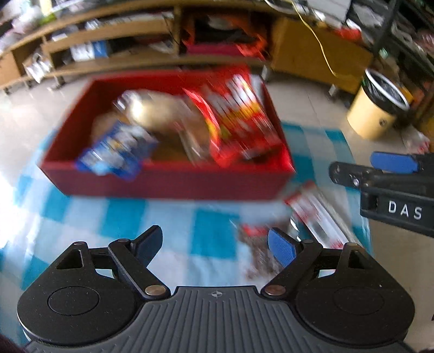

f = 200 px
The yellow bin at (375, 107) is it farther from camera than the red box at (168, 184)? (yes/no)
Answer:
Yes
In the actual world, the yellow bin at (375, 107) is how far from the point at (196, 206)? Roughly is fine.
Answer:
0.87 meters
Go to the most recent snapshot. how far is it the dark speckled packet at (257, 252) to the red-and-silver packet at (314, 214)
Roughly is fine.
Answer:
0.09 meters
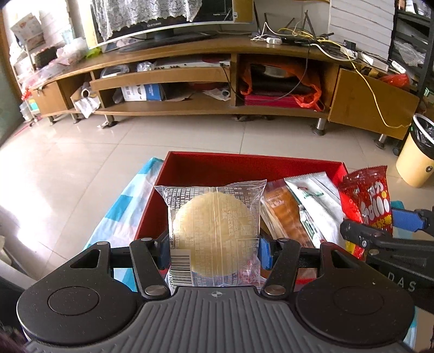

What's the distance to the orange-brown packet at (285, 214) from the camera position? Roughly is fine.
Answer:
0.26 meters
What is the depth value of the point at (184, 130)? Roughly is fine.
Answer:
0.92 meters
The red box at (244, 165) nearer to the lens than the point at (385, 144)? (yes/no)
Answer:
Yes
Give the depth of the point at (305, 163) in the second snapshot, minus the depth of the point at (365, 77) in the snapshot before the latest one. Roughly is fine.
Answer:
-0.32 meters
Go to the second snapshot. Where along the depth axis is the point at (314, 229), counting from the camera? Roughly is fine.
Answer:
0.22 meters
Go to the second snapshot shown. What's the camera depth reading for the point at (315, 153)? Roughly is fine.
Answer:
0.79 meters
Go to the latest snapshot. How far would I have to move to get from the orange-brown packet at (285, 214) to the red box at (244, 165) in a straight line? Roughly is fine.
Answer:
0.10 meters
